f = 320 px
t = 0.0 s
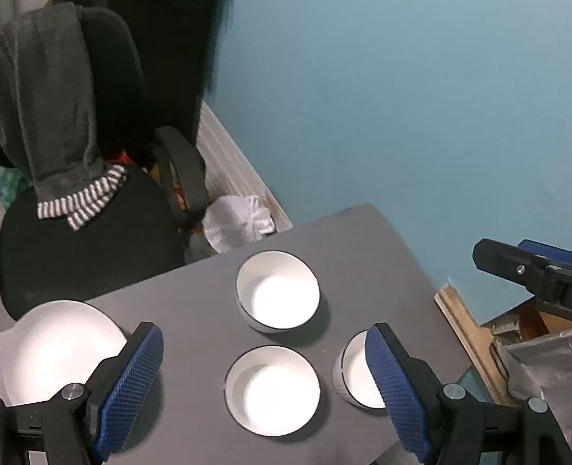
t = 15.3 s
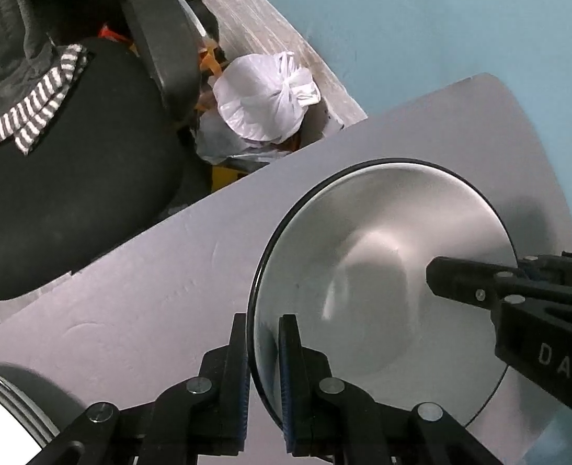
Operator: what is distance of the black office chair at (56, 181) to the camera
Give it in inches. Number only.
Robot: 14.5
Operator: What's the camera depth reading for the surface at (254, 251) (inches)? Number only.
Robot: 7.1
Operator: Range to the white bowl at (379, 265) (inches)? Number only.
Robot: 5.7
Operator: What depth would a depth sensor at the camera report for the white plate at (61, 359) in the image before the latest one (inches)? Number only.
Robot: 11.5
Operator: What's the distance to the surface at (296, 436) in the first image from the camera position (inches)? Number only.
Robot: 13.5
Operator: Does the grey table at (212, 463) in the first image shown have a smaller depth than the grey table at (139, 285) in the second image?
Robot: No
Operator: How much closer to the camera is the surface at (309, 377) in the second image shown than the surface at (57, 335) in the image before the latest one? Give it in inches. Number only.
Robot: 8.6
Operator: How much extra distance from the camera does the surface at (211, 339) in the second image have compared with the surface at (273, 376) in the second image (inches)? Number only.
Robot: 2.3
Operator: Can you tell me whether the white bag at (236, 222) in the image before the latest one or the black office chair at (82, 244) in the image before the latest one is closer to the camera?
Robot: black office chair
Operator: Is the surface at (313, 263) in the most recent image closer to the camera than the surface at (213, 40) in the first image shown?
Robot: Yes
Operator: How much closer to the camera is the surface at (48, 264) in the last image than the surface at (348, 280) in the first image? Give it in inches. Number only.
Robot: 5.5
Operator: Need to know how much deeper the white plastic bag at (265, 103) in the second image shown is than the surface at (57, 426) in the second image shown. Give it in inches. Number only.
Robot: 17.1
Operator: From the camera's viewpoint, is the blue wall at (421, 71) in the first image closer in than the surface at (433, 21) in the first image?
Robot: No
